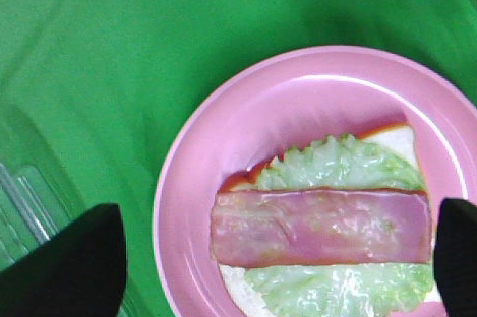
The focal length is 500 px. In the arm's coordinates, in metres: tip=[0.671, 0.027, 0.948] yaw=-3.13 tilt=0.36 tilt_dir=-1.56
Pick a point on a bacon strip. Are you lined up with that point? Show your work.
Bacon strip: pixel (311, 228)
Where the gripper would land: (272, 159)
Error right in the image ≈ 0.023 m
Error up in the image ≈ -0.038 m
Image right, in the arm's axes = (cos(yaw), sin(yaw)) = (cos(-3.13), sin(-3.13)) = (-1.000, -0.012)
Image up, in the arm's axes = (-sin(yaw), cos(yaw)) = (0.012, -1.000)
Move = error right * image right + error up * image up = 0.023 * (-1.000, -0.012) + (-0.038) * (0.012, -1.000) = (-0.023, 0.038) m
Goal = tip + move = (0.671, 0.027) + (-0.023, 0.038) = (0.648, 0.065) m
Length of the move = sqrt((-0.023)^2 + 0.038^2) = 0.044 m
Lined up (within 0.02 m)? 0.044 >= 0.02, so no
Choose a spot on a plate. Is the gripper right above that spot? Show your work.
Plate: pixel (302, 96)
Where the gripper would land: (272, 159)
Error right in the image ≈ 0.017 m
Error up in the image ≈ 0.038 m
Image right, in the arm's axes = (cos(yaw), sin(yaw)) = (cos(-3.13), sin(-3.13)) = (-1.000, -0.012)
Image up, in the arm's axes = (-sin(yaw), cos(yaw)) = (0.012, -1.000)
Move = error right * image right + error up * image up = 0.017 * (-1.000, -0.012) + 0.038 * (0.012, -1.000) = (-0.017, -0.038) m
Goal = tip + move = (0.671, 0.027) + (-0.017, -0.038) = (0.654, -0.011) m
Length of the move = sqrt((-0.017)^2 + (-0.038)^2) = 0.042 m
Lined up (within 0.02 m)? 0.042 >= 0.02, so no
